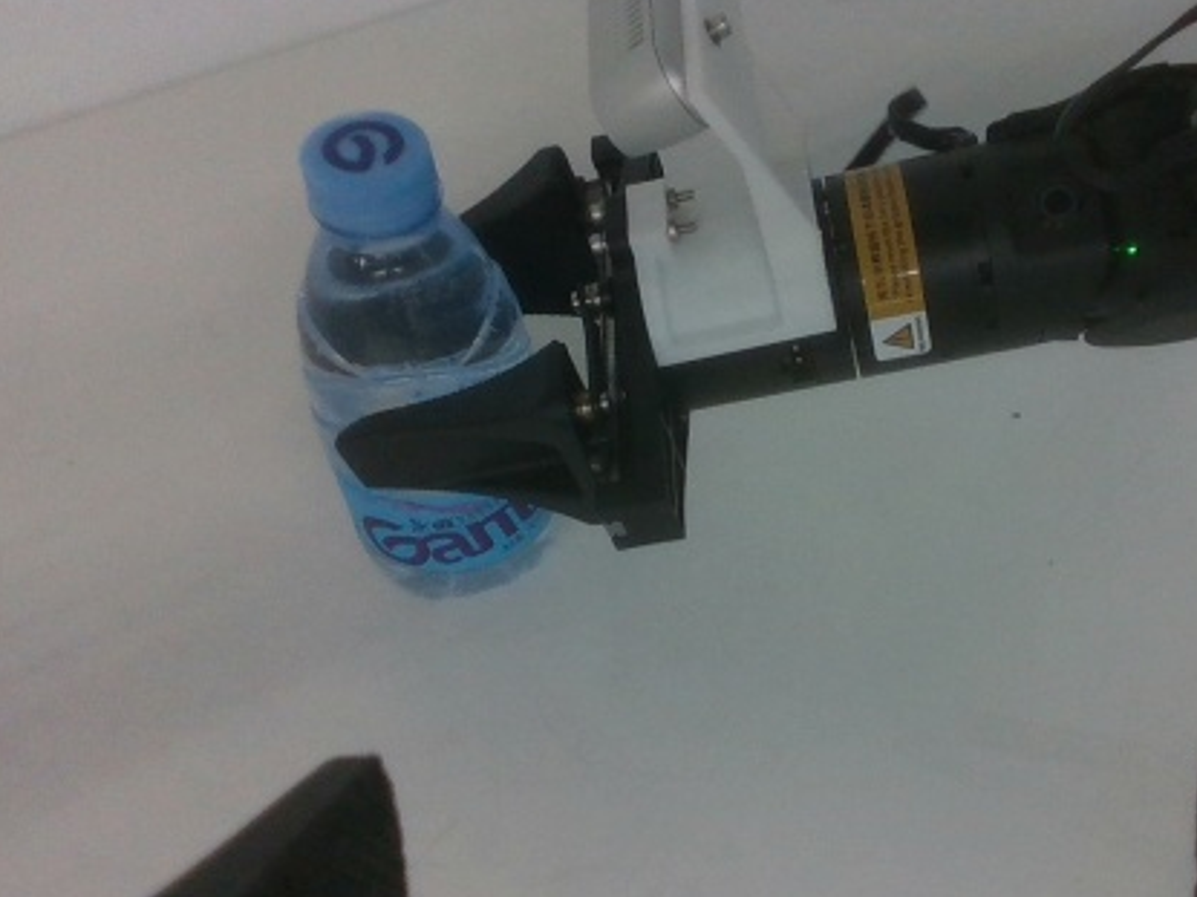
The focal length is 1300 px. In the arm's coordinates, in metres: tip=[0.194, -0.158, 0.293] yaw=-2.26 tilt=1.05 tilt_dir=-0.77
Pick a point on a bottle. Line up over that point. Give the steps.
Bottle: pixel (419, 382)
Going straight down, the gripper lands: below the image
Offset right in the image ≈ -0.076 m
Offset up in the image ≈ 0.187 m
Image right, in the arm's axes = (cos(yaw), sin(yaw)) = (cos(-2.26), sin(-2.26)) = (-0.636, -0.772)
Image up, in the arm's axes = (-sin(yaw), cos(yaw)) = (0.772, -0.636)
Move = offset right × image right + offset up × image up = -0.076 × (-0.636, -0.772) + 0.187 × (0.772, -0.636) = (0.193, -0.060) m
New position = tip + move = (0.194, -0.158) + (0.193, -0.060) = (0.387, -0.218) m
Distance to move = √(0.193² + (-0.060)²) = 0.202 m
Lined up before moving (within 0.02 m)? 0.202 ≥ 0.02, so no
